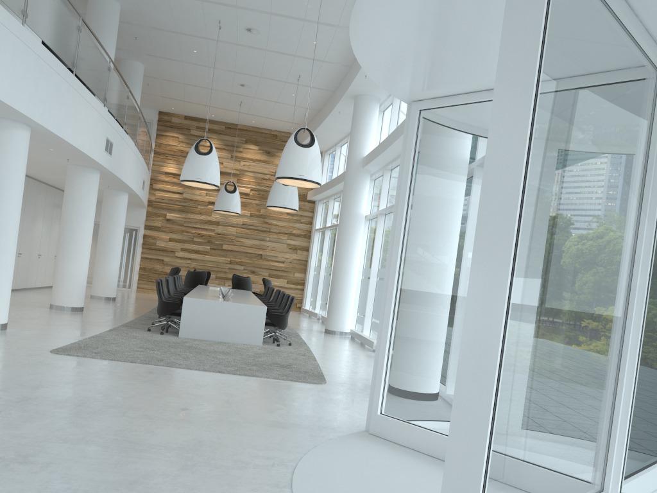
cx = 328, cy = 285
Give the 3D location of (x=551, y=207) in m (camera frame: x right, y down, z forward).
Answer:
(0.86, -0.30, 2.18)

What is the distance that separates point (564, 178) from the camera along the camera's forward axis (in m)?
2.16

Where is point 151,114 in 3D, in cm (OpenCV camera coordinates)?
(-647, -627, 2084)

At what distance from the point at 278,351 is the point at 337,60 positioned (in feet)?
25.4

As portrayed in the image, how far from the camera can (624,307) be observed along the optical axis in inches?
79.9

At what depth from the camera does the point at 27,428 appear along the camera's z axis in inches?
167

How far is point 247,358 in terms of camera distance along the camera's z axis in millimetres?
8803

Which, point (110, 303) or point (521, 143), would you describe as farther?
point (110, 303)

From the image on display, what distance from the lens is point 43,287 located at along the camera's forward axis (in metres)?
17.3

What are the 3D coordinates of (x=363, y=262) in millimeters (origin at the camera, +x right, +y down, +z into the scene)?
(948, -643, 15427)

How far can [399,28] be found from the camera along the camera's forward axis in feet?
12.6

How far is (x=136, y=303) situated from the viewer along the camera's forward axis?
16055 millimetres

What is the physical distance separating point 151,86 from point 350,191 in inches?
319

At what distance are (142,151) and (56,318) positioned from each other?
754 centimetres

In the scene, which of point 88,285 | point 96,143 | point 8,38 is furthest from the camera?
point 88,285

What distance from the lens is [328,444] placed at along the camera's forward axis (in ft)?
15.8

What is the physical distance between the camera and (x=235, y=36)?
1320cm

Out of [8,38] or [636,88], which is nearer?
[636,88]

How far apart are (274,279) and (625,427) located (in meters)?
19.9

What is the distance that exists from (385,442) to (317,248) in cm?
1673

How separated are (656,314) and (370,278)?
39.0 feet

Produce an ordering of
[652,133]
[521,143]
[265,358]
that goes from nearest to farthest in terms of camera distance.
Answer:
[652,133] → [521,143] → [265,358]

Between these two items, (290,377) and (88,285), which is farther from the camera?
(88,285)
